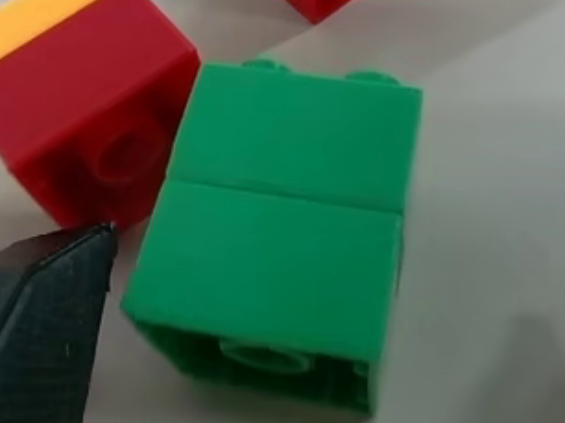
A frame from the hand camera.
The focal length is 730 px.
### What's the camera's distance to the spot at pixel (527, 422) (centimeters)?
about 10.2 centimetres

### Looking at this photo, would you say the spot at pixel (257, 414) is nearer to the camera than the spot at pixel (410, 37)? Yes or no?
yes

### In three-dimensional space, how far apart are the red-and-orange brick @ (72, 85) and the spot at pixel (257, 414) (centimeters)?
about 5.6 centimetres

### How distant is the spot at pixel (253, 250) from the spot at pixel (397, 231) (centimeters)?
about 1.8 centimetres

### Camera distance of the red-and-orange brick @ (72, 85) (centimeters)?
about 10.9 centimetres

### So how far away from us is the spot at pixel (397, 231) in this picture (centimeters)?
about 9.1 centimetres

